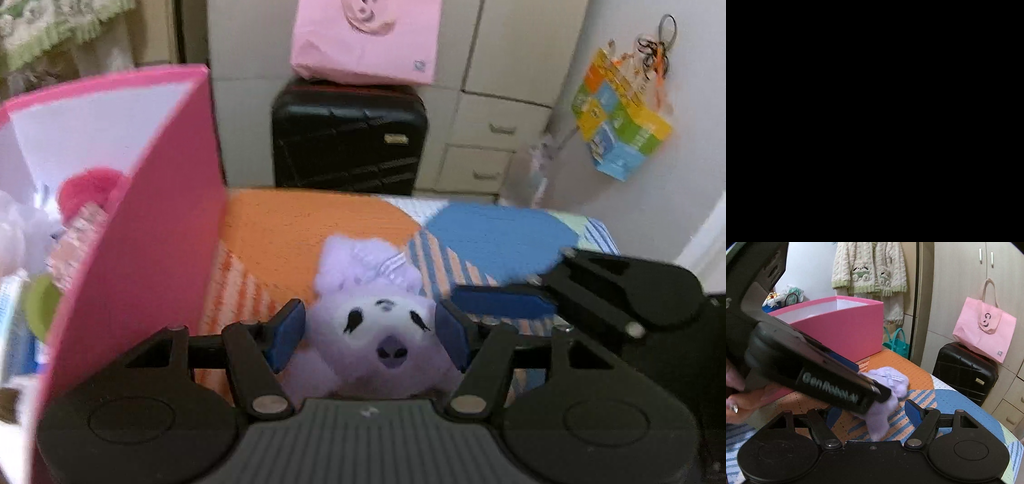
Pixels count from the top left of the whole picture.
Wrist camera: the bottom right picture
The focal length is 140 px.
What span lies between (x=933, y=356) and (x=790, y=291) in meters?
1.35

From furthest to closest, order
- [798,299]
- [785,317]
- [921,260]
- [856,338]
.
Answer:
1. [798,299]
2. [921,260]
3. [785,317]
4. [856,338]

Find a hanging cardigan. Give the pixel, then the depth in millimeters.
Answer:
[869,270], 744 millimeters

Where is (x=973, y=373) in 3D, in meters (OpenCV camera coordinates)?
(0.480, 0.008, 0.539)

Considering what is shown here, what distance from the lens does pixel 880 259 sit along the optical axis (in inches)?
29.40

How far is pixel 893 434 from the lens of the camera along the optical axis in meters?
0.15

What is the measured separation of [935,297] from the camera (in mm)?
737

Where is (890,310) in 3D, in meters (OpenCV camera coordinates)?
(0.154, -0.521, 1.083)

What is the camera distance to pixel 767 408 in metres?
0.17

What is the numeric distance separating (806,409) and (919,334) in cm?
114.7

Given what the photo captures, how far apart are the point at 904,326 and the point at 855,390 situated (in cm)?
121.7

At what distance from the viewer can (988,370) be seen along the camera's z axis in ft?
1.59

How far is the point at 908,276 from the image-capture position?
2.934 ft

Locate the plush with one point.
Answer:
(894, 383)

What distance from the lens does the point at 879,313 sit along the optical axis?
0.808ft

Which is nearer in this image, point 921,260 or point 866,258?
point 866,258

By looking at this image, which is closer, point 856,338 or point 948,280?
point 856,338

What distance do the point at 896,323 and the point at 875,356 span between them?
97.1cm

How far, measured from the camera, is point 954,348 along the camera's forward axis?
63.3 centimetres
